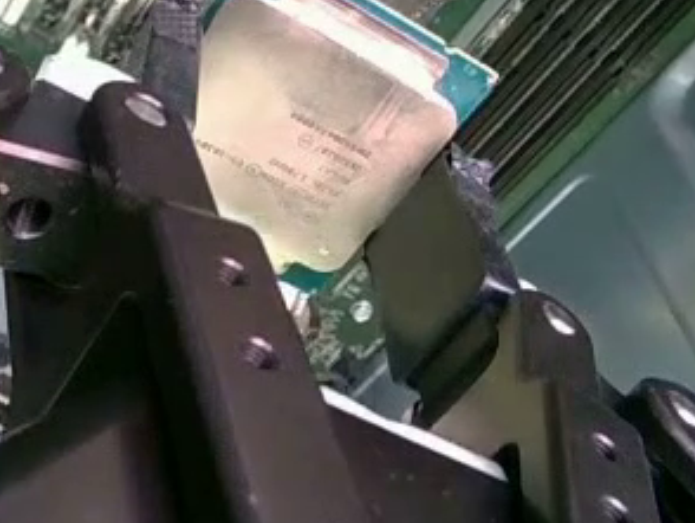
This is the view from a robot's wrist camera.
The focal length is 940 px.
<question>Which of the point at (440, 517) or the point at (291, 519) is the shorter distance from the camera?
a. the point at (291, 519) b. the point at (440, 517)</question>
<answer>a</answer>
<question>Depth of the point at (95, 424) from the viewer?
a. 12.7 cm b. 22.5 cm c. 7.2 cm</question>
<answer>c</answer>
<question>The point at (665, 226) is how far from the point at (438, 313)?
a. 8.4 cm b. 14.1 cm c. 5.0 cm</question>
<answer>b</answer>
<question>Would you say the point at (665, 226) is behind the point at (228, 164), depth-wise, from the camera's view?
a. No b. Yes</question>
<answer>b</answer>
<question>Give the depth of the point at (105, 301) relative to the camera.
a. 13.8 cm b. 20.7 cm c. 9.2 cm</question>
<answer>c</answer>
